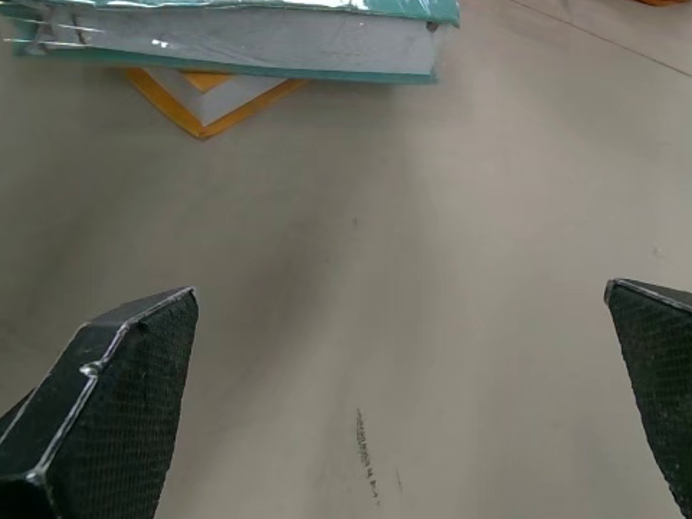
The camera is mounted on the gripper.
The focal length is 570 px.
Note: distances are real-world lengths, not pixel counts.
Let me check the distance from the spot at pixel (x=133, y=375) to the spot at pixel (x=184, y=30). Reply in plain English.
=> The segment joining the spot at pixel (x=133, y=375) and the spot at pixel (x=184, y=30) has a length of 14.3 cm.
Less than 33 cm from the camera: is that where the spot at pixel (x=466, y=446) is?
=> yes
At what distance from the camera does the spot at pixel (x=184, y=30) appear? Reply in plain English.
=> The z-distance from the camera to the spot at pixel (x=184, y=30) is 18.3 cm.
